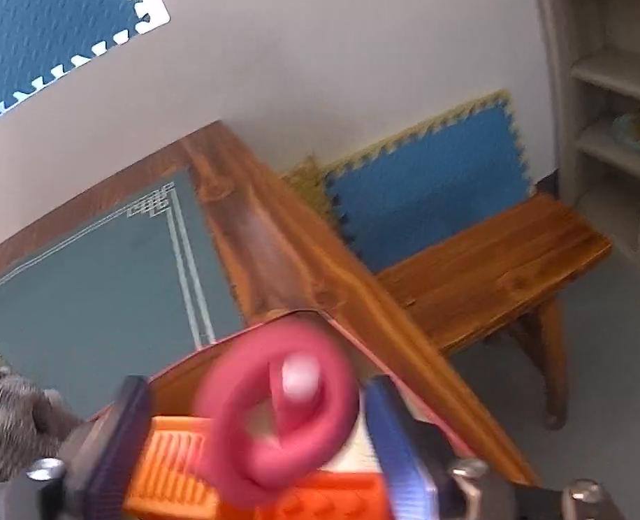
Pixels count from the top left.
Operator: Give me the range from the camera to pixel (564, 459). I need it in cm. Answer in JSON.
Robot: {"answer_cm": 79.2}
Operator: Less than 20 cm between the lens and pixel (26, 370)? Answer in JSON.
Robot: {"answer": false}
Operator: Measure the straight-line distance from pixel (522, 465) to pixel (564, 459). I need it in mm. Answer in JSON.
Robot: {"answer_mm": 839}
